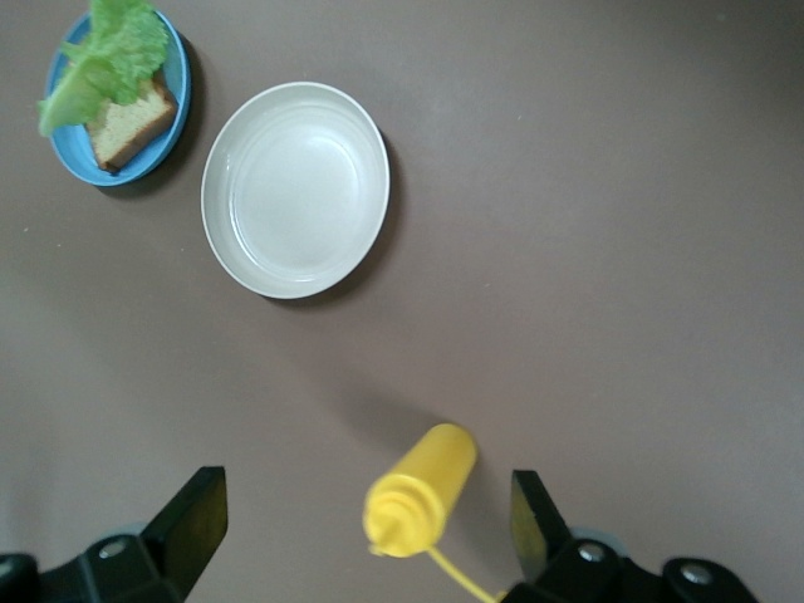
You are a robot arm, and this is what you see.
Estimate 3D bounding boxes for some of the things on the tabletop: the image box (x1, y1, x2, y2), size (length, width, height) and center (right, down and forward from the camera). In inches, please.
1. yellow squeeze bottle: [363, 423, 477, 558], [1.8, 1.7, 6.1], [0.9, 4.8, 13.5] in
2. white plate: [201, 83, 389, 299], [7.6, 7.4, 1.0], [-4.0, -4.0, 18.1] in

